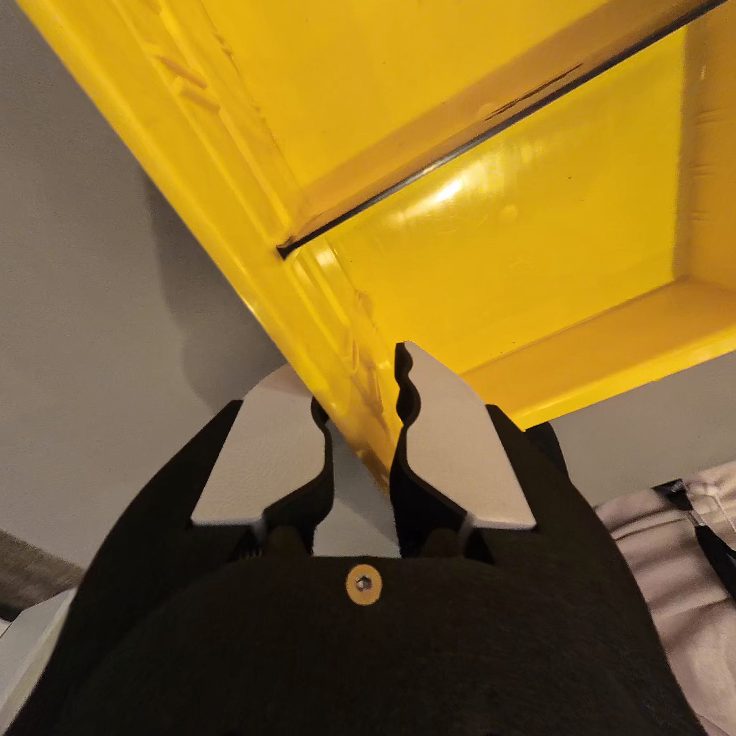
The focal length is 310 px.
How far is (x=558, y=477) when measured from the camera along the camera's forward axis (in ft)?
0.235

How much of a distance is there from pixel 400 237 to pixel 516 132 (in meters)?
0.070

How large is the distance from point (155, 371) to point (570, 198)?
0.262 metres

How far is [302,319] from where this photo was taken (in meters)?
0.094

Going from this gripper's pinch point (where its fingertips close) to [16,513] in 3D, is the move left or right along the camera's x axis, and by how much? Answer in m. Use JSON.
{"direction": "left", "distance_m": 0.291}

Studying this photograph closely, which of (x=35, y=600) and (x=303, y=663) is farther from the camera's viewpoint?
(x=35, y=600)

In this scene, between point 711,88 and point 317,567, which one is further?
point 711,88

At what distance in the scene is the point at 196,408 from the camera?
0.708 ft

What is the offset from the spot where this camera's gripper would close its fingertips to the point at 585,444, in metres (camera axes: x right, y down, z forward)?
(0.187, 0.073, 0.119)

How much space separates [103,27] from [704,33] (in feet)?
0.731

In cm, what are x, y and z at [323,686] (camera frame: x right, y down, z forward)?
(-0.6, 4.1, 4.0)

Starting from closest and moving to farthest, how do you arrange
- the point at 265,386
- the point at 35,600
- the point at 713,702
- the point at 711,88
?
the point at 265,386, the point at 711,88, the point at 713,702, the point at 35,600

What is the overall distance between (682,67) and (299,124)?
173 millimetres

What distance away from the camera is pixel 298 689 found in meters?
0.039

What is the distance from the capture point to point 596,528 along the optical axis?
62 mm

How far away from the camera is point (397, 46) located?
12.8cm

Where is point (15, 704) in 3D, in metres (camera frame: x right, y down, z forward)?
(-1.637, 1.564, 1.434)

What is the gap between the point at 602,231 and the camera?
172 mm

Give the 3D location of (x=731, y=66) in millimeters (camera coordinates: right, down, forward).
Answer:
(153, -127, 130)

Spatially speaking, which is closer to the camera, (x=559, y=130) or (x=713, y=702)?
(x=559, y=130)

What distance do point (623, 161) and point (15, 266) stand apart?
1.039 ft

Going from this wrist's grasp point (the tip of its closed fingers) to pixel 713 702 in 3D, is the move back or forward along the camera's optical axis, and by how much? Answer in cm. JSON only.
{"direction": "forward", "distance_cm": 10.7}

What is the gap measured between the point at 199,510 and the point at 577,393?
0.186m

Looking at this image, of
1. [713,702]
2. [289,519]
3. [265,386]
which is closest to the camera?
[289,519]

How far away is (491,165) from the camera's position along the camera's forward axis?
153 mm

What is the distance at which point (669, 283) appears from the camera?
0.191 meters

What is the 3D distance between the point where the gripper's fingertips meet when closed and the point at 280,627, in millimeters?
110
